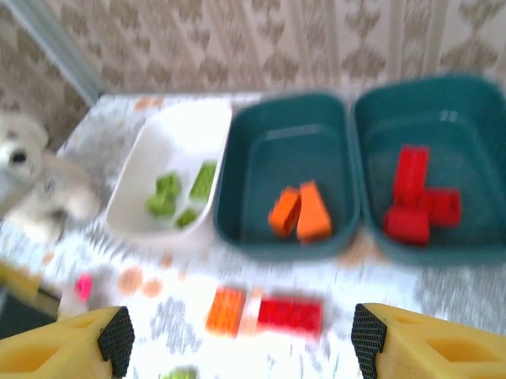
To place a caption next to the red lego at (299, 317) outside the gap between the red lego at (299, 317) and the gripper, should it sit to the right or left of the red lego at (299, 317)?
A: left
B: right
B: right
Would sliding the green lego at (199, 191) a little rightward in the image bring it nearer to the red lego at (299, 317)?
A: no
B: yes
B: yes
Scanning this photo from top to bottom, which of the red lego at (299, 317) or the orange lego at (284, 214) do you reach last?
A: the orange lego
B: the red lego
B: the red lego
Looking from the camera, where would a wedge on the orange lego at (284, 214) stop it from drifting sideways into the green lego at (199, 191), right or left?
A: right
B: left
B: left
